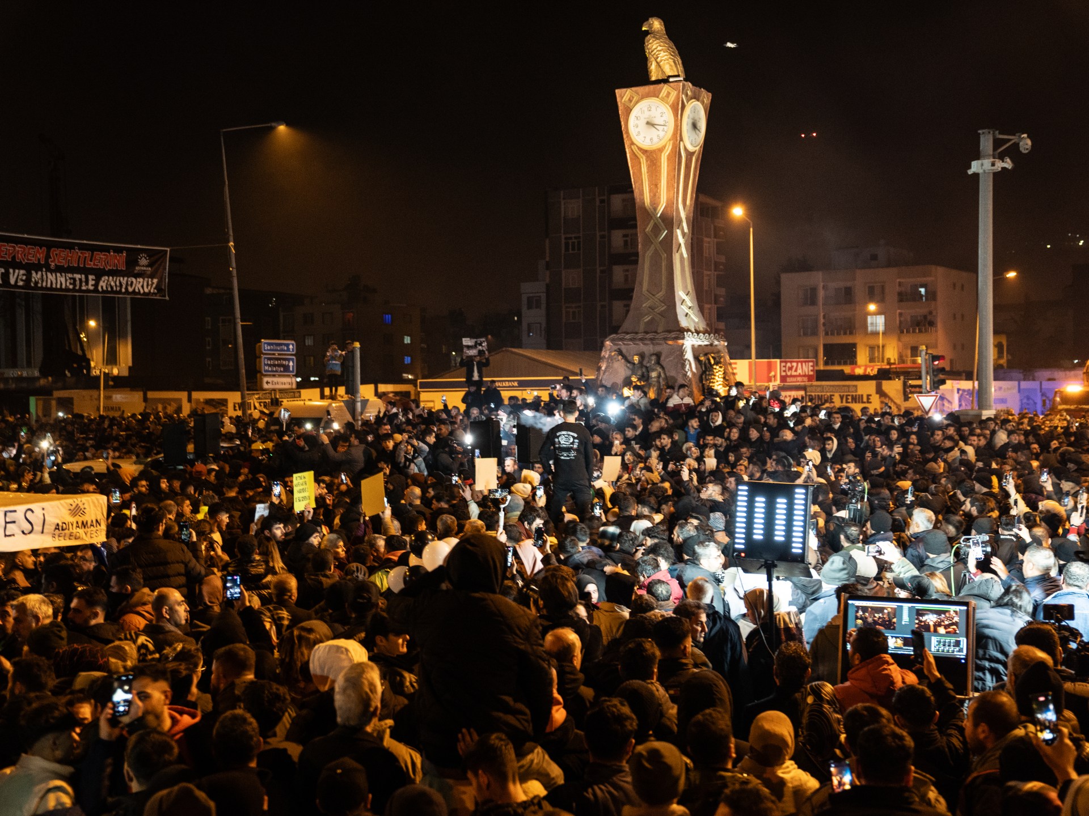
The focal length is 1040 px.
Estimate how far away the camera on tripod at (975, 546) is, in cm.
964.8
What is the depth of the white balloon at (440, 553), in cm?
809.4
